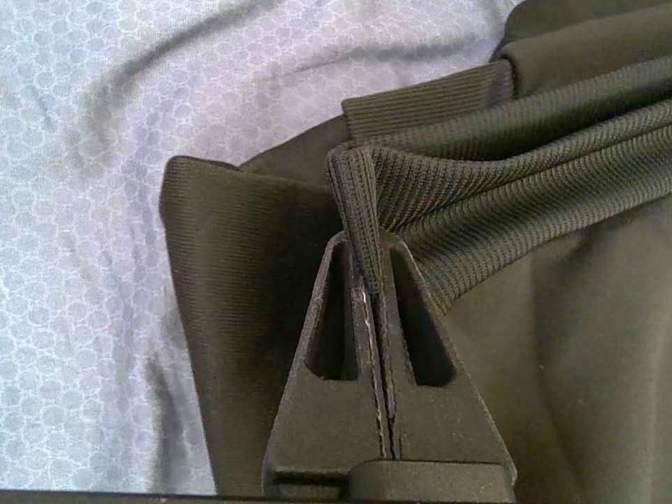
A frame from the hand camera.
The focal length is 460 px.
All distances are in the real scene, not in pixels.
- The spot at (104, 258) to the spot at (259, 23), how far?
- 11.2 cm
- What's the z-distance of the spot at (259, 23) from the camera?
- 18.5 cm
- How long would a straight line from the spot at (136, 138) to the spot at (110, 90) be?
- 1.9 cm
- What distance separates the spot at (110, 90) from the camera?
- 16.2 cm
- What distance is the spot at (40, 68) from the camera at?
- 15.6 cm
- distance camera the spot at (136, 138)
- 16.3 cm
- How far does the spot at (122, 367) lie from the point of view of this shot?
- 15.0 cm
- How far are the spot at (122, 367) and the spot at (88, 59) from each other?
- 11.0 cm
